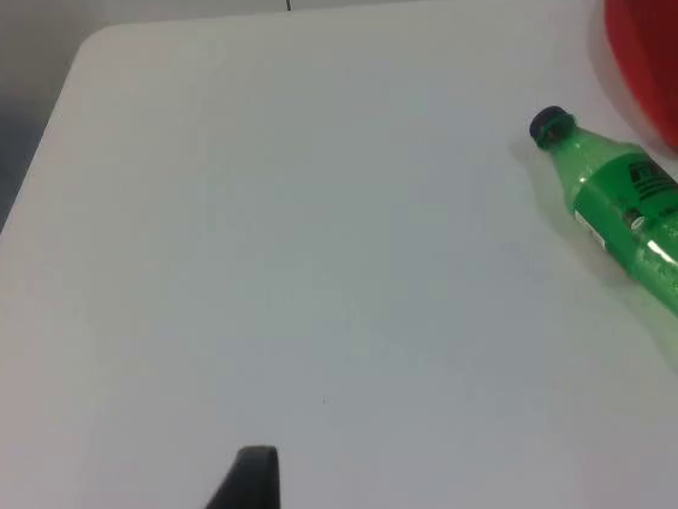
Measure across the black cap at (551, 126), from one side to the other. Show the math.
Real size ≈ 2.6 cm
Edges: (543, 109), (558, 139)
Size in the image = sqrt((558 - 543)^2 + (139 - 109)^2) = 34 px
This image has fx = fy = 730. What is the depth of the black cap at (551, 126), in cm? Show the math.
Depth = focal length * real size / size in the image = 730 * 2.6 / 34 = 55.8 cm
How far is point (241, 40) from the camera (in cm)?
73.3
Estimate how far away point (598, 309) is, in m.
0.48
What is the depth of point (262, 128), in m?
0.64
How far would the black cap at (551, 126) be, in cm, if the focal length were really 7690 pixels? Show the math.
Depth = focal length * real size / size in the image = 7690 * 2.6 / 34 = 588.1 cm
